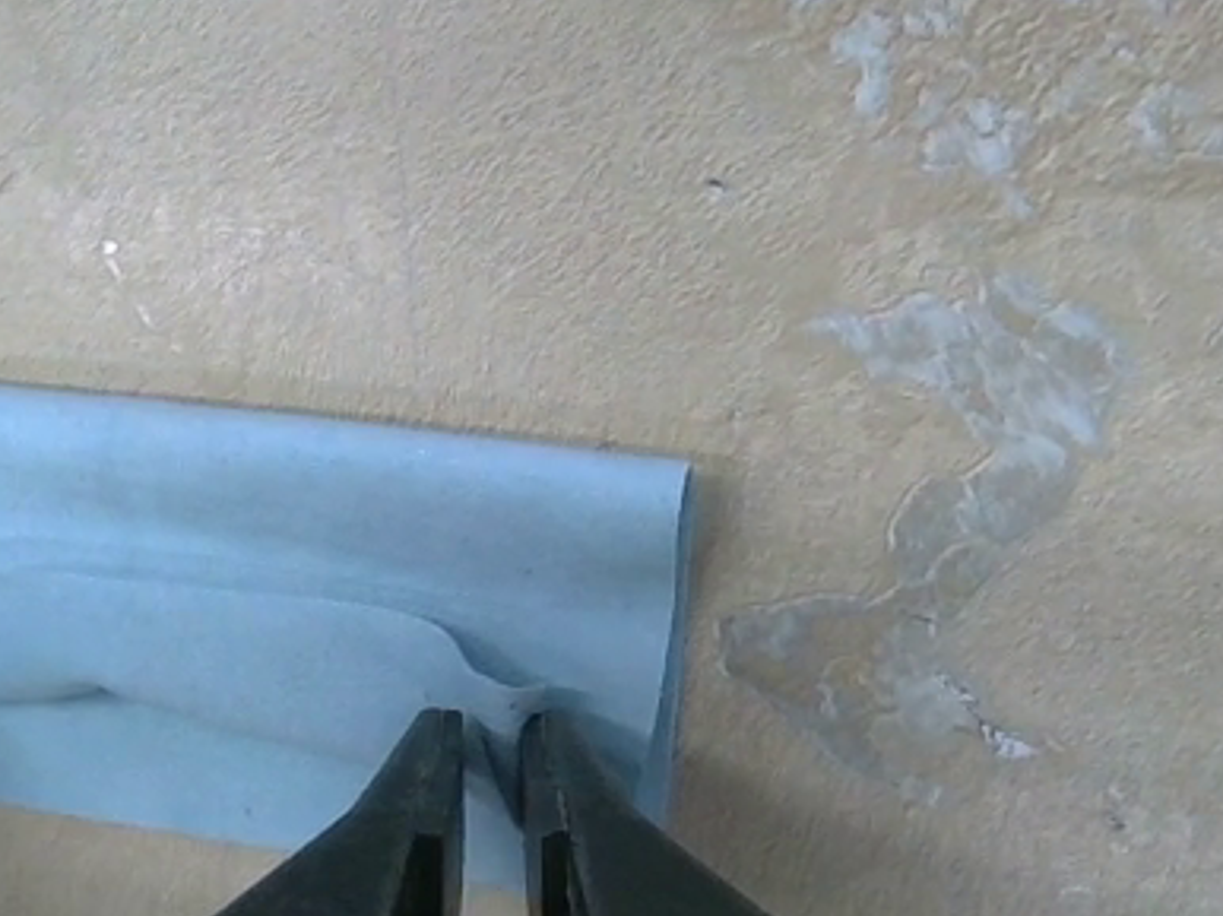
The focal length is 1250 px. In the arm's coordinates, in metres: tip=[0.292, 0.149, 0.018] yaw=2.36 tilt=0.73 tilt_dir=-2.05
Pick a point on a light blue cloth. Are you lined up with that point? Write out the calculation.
Light blue cloth: at (125, 610)
Spot straight below the gripper: (505, 721)
Offset right in the image ~ -0.052 m
Offset up in the image ~ 0.012 m
Image right, in the arm's axes = (cos(yaw), sin(yaw)) = (cos(2.36), sin(2.36)) = (-0.710, 0.704)
Image up, in the arm's axes = (-sin(yaw), cos(yaw)) = (-0.704, -0.710)
Move = offset right * image right + offset up * image up = -0.052 * (-0.710, 0.704) + 0.012 * (-0.704, -0.710) = (0.028, -0.045) m
Goal = tip + move = (0.292, 0.149) + (0.028, -0.045) = (0.320, 0.104) m
Distance to move = sqrt(0.028**2 + (-0.045)**2) = 0.053 m
Lined up (within 0.02 m)? 0.053 >= 0.02, so no
